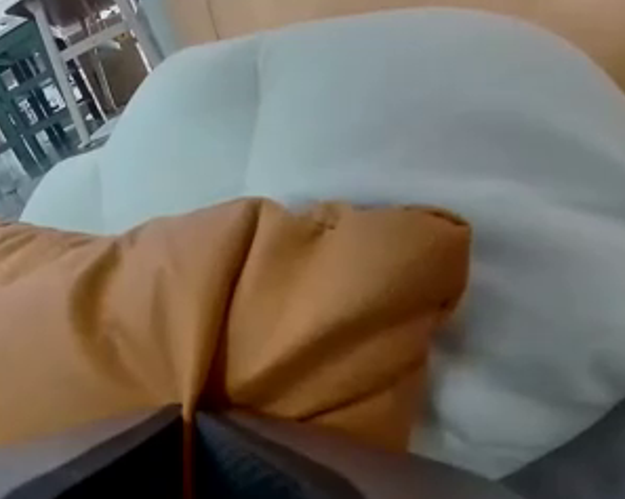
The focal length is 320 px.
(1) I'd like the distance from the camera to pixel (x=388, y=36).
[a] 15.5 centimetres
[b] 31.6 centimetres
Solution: [a] 15.5 centimetres
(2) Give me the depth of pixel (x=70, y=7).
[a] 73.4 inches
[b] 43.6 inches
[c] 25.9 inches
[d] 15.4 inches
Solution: [b] 43.6 inches
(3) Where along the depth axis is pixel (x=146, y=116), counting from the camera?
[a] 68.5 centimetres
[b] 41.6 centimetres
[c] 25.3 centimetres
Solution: [c] 25.3 centimetres
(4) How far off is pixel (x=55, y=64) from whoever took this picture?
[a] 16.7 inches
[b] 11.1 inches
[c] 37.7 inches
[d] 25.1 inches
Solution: [c] 37.7 inches
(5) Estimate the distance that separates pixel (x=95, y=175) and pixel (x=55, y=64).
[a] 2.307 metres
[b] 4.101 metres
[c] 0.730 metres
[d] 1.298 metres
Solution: [d] 1.298 metres
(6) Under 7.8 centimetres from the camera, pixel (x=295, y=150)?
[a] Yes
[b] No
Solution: [b] No
